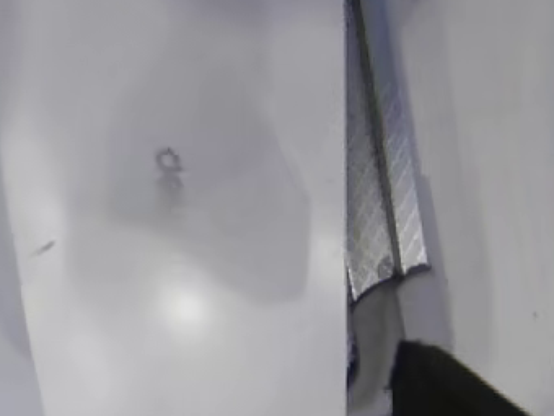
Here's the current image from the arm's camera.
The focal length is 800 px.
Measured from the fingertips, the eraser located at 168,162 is 4 cm away.
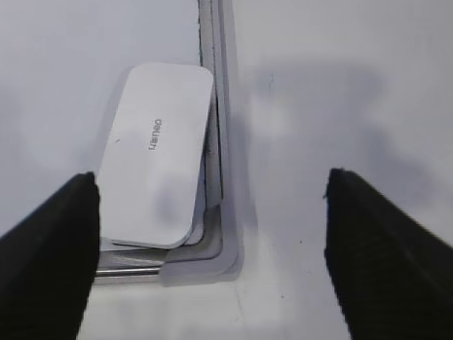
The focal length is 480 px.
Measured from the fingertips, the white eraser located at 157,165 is 17 cm away.
